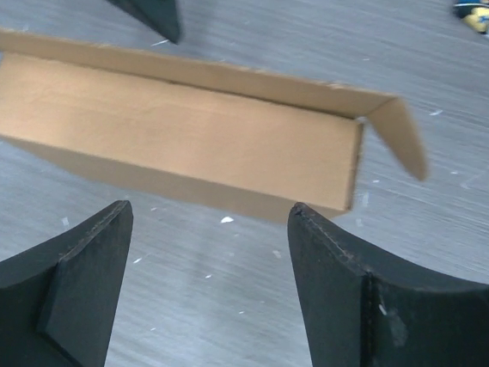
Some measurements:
tool tip to the box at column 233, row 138 along axis	86 mm
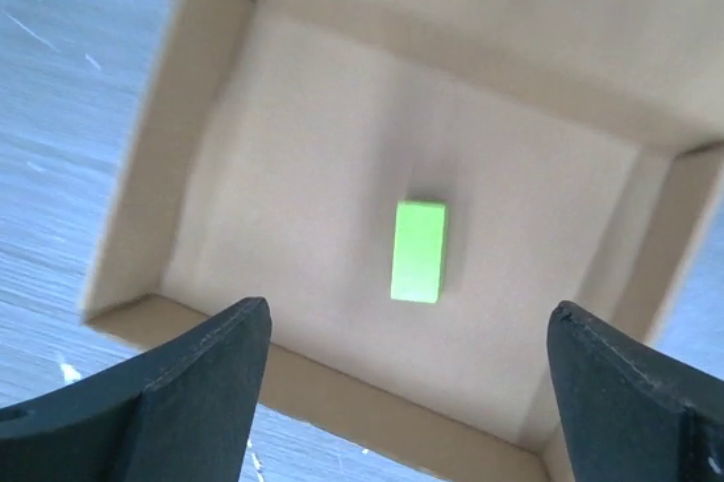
tool tip to the small green block along axis	111 mm
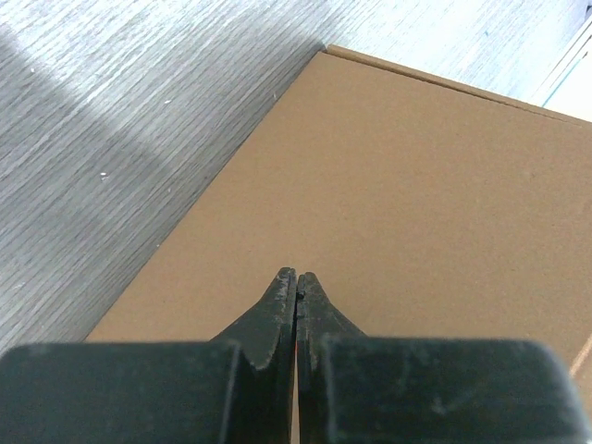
tool tip to the box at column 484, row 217 along axis	25 mm
